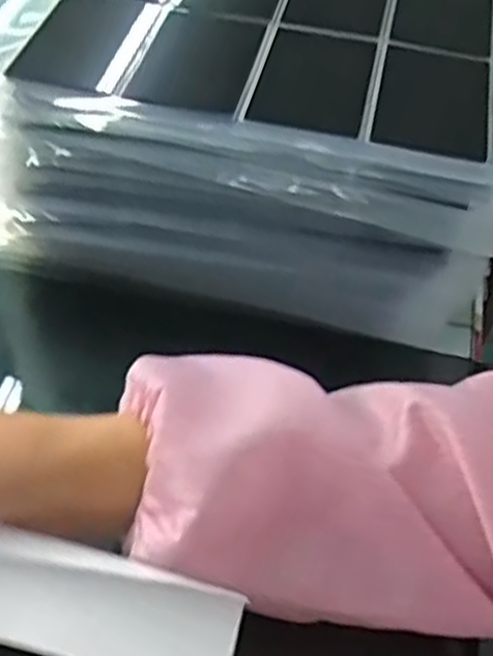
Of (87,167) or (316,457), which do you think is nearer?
(316,457)

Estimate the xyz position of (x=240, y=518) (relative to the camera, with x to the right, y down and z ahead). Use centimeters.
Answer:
(-0.2, 6.8, 27.9)

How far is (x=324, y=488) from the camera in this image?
0.289 metres

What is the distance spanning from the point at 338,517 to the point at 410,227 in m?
0.146

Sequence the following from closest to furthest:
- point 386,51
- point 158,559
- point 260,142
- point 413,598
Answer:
point 158,559 → point 413,598 → point 260,142 → point 386,51

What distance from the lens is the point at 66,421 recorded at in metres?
0.290

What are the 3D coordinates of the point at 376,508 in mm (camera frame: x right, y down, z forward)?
(49, 69, 299)

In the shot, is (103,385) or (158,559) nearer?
(158,559)

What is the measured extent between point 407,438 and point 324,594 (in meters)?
0.068

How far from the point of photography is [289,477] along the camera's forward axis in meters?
0.283

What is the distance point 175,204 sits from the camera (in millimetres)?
394

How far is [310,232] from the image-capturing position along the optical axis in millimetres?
391

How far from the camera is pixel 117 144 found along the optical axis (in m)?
0.376

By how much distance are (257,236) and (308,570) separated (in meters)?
0.173

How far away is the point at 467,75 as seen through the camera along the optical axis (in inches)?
16.54

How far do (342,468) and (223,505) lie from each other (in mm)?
47

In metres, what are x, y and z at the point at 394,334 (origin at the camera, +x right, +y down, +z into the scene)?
(0.082, 0.004, 0.443)

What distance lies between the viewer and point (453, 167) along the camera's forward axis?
35.5cm

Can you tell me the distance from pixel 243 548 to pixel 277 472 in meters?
0.031

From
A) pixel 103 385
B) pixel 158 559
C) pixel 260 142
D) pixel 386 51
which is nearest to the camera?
pixel 158 559

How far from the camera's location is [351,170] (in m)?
0.358

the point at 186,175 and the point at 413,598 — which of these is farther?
the point at 186,175

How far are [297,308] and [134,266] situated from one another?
0.095 metres
